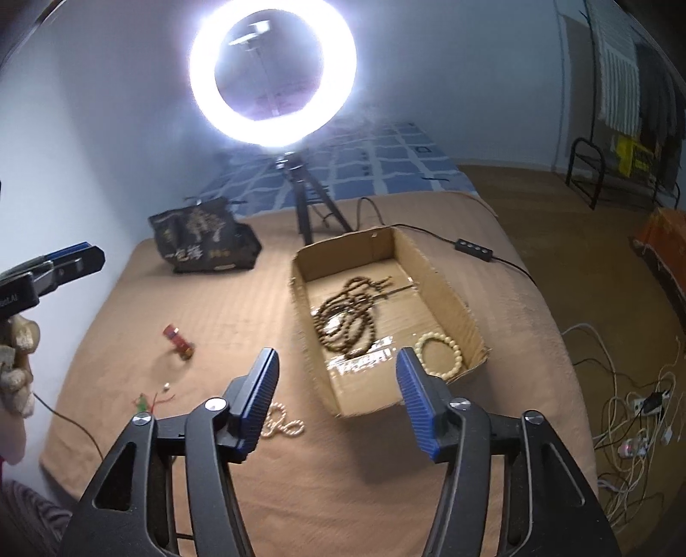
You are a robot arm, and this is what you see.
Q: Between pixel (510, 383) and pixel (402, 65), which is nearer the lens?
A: Pixel (510, 383)
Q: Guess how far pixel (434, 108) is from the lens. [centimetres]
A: 123.8 cm
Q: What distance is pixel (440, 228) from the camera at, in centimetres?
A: 47.4 cm
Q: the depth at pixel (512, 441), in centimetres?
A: 5.7 cm
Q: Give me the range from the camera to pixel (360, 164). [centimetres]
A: 82.3 cm
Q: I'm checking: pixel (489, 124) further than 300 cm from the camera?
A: No
